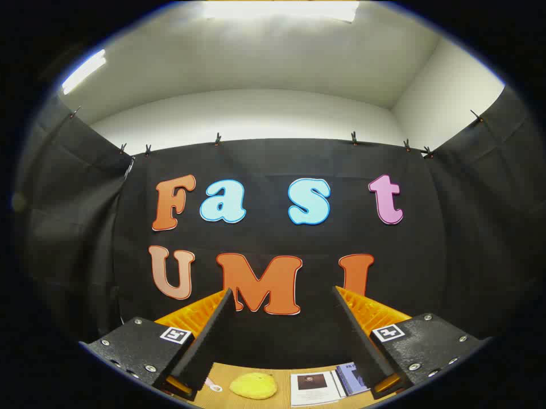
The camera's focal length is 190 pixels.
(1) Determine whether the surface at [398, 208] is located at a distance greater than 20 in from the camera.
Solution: Yes
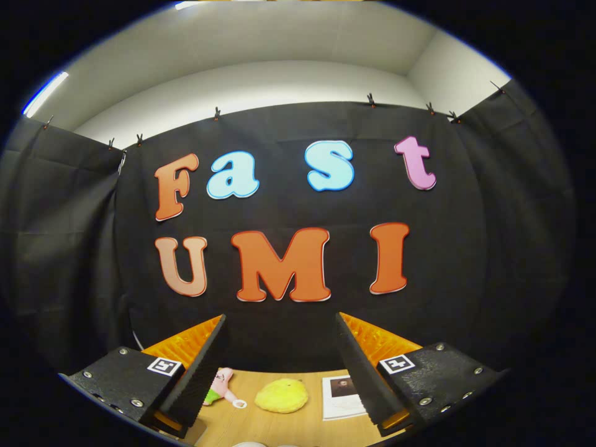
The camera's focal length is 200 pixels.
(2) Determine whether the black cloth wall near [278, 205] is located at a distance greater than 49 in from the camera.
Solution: No
